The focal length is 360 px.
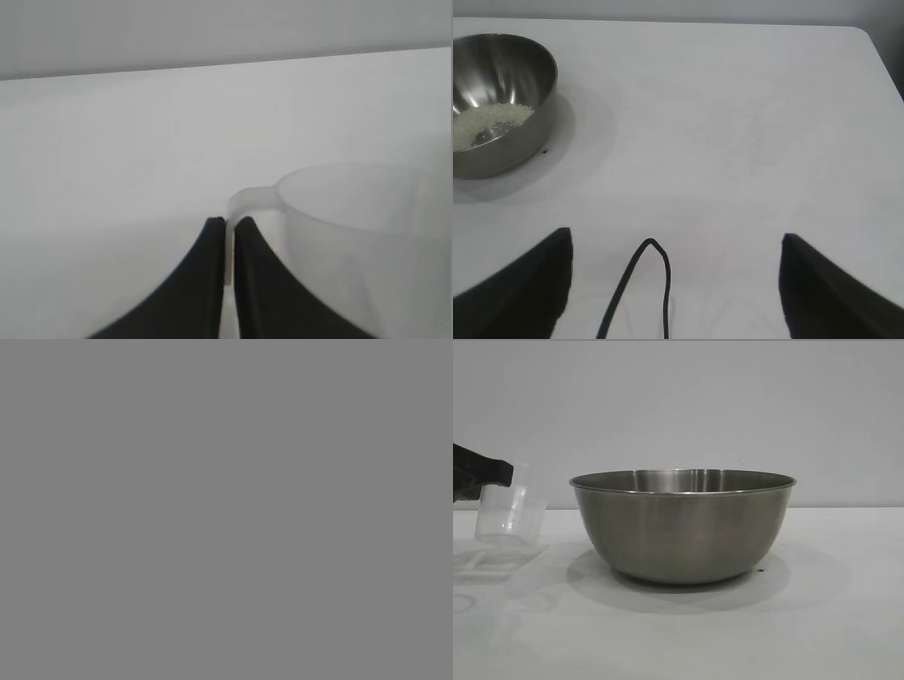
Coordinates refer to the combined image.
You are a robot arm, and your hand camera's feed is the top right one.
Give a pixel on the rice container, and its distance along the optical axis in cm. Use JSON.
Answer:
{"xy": [498, 99], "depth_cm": 48.6}

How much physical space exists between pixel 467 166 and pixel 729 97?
331 mm

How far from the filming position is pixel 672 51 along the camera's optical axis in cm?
59.0

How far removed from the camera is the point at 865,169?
0.41 metres

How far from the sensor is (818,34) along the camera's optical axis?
60.9 centimetres

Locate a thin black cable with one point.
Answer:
(666, 283)

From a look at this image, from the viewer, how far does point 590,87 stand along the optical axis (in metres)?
0.53

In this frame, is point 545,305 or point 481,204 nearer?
point 545,305

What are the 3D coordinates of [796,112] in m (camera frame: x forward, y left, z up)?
(0.482, -0.154, 0.065)

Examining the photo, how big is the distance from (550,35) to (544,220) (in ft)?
1.26

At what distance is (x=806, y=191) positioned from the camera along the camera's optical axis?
1.295 feet

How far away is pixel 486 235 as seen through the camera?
0.37 m

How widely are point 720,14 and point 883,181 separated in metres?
0.42

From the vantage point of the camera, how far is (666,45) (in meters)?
0.60

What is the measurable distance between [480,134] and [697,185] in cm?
28.4

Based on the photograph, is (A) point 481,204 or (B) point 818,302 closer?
(B) point 818,302

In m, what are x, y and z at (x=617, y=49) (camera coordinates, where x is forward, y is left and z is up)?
(0.594, 0.104, 0.184)

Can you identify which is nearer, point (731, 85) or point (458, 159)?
point (458, 159)

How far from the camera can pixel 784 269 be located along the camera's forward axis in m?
0.12
